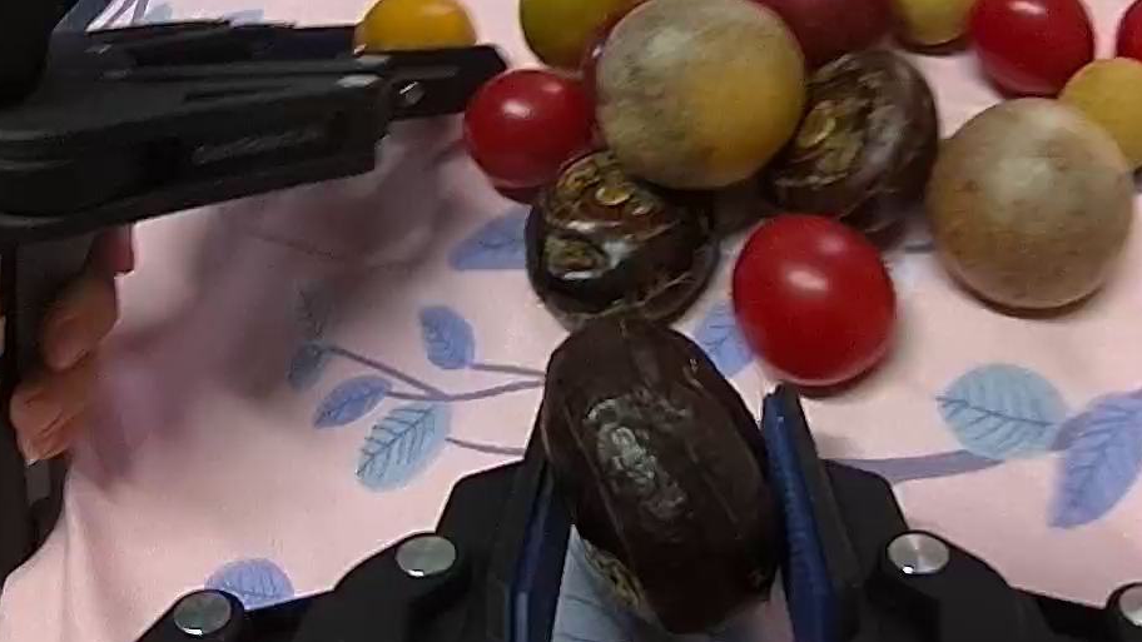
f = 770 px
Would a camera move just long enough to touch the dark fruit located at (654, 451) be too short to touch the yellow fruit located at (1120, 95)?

Yes

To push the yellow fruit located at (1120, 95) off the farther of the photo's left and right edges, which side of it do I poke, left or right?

Right

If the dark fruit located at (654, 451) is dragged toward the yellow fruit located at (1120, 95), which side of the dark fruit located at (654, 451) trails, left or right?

Left

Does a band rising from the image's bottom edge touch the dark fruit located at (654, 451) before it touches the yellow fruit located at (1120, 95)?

Yes

